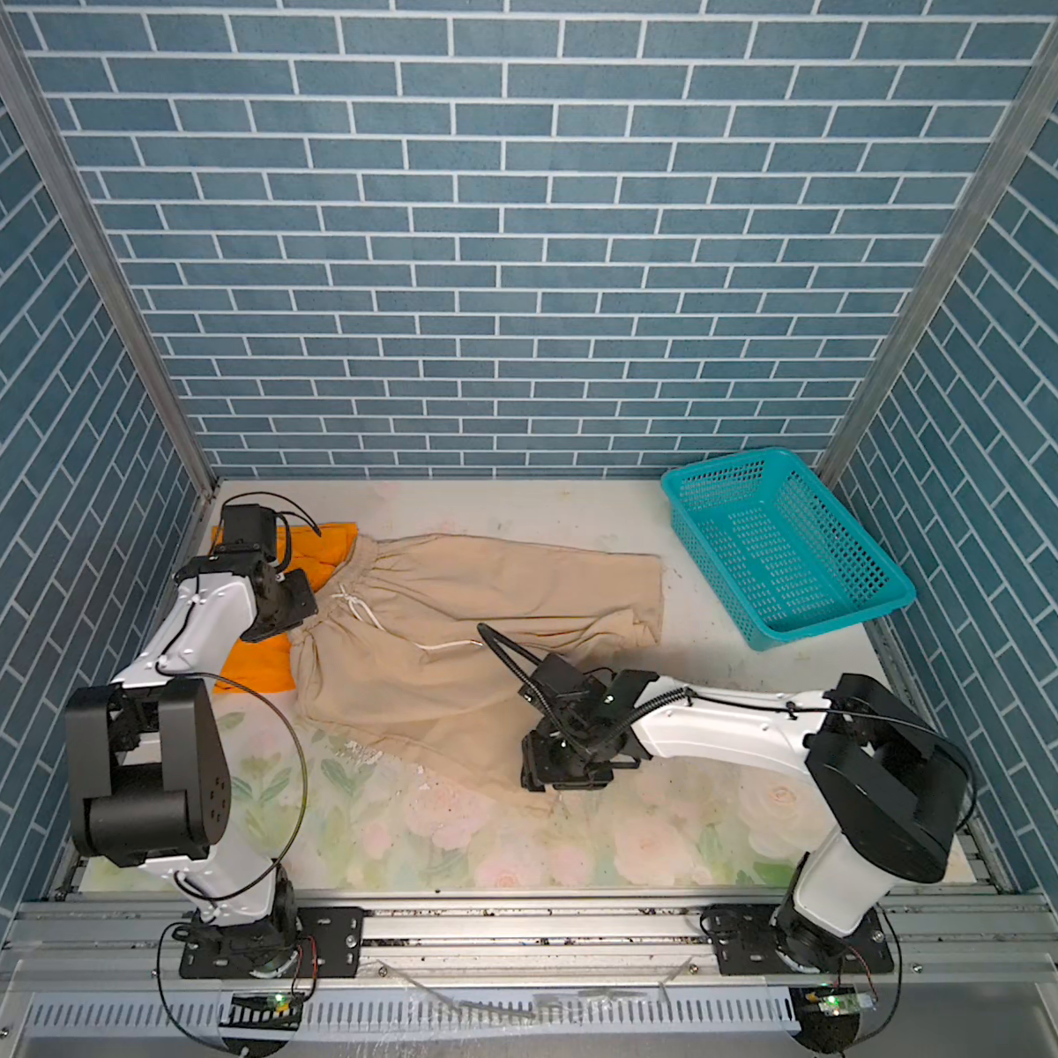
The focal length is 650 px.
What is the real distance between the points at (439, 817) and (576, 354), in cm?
73.4
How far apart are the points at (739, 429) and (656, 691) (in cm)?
74.0
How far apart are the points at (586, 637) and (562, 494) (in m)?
0.360
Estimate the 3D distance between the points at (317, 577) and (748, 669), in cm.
68.7
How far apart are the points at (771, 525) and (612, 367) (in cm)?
41.6
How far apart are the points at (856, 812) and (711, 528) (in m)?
0.762
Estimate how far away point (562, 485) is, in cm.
123.3
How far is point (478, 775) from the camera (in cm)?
87.9
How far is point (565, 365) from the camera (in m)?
1.093
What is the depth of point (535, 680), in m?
0.709
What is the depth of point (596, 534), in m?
1.170
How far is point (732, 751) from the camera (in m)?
0.556
